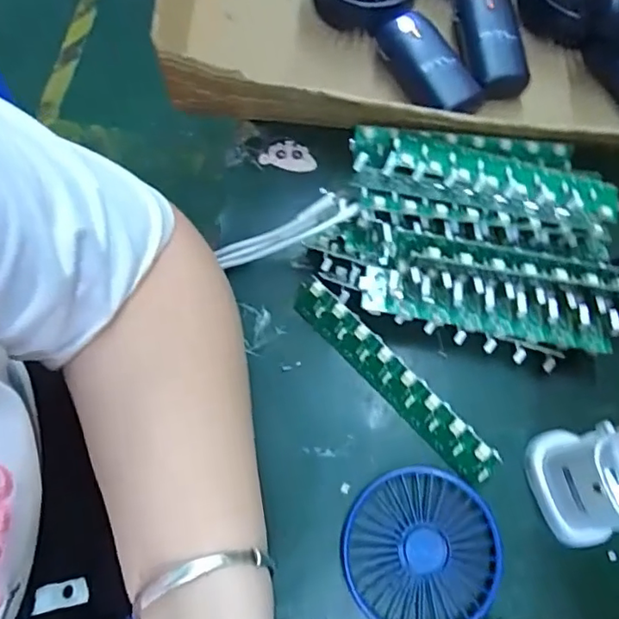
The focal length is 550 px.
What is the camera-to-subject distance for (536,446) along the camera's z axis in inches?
12.63

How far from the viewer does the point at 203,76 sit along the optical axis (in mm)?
369

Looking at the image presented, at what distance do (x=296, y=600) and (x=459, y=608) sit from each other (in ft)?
0.29

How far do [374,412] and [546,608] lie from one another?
145 millimetres

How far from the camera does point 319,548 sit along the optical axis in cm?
31.7

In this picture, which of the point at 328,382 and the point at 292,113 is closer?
the point at 328,382

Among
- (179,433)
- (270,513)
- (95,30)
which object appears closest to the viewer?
(179,433)

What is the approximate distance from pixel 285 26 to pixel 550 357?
34.0 cm

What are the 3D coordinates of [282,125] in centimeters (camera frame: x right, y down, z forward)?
(-1.9, -13.8, 41.1)

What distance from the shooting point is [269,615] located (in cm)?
23.5

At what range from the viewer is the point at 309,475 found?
0.33m

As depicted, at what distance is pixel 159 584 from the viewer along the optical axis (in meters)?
0.24

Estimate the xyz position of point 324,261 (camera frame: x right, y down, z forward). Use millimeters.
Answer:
(11, -31, 360)

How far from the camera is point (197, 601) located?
0.760 feet

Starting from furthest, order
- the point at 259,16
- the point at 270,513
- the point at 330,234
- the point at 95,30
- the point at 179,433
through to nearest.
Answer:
the point at 95,30
the point at 259,16
the point at 330,234
the point at 270,513
the point at 179,433

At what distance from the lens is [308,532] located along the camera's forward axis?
0.32m

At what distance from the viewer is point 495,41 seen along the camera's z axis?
1.321 feet

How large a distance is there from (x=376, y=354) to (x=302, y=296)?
6.8cm

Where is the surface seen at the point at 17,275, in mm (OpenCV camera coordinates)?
(-113, -13, 223)

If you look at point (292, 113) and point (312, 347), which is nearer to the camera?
point (312, 347)

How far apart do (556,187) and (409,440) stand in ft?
0.65

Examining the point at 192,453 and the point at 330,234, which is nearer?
the point at 192,453

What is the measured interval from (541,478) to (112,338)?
0.819 ft
